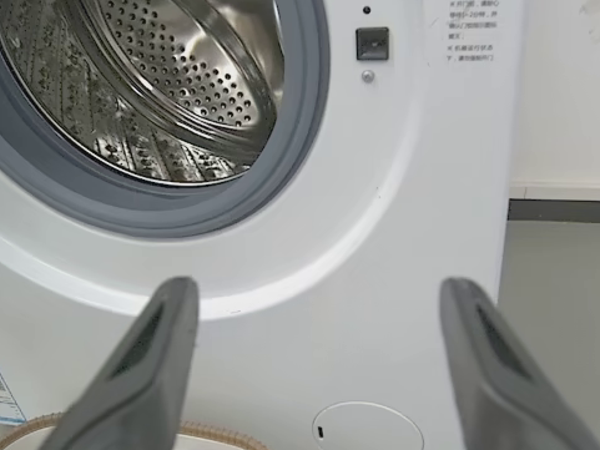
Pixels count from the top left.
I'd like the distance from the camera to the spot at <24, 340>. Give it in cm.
Approx. 66.0 cm
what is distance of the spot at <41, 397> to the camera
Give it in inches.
Approx. 28.0 in
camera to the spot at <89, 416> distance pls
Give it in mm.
Approx. 79 mm
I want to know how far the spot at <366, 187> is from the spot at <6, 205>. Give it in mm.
Approx. 345 mm
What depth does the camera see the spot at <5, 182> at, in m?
Approx. 0.572 m
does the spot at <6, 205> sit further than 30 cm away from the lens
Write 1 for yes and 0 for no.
1
